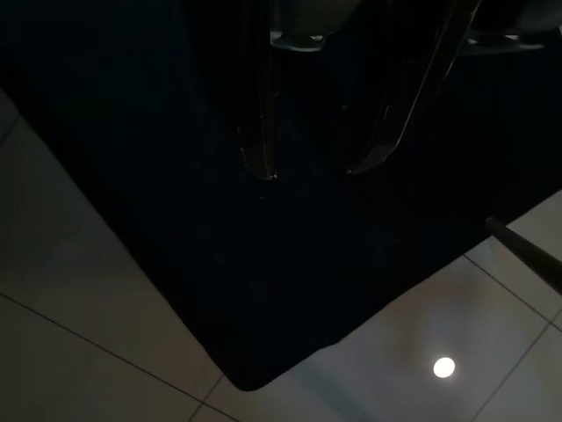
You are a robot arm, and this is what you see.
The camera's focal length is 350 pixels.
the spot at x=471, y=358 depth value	83 cm.
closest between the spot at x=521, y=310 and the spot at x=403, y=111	The spot at x=403, y=111.
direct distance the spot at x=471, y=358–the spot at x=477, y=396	10 cm.
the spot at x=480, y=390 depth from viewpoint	85 cm.
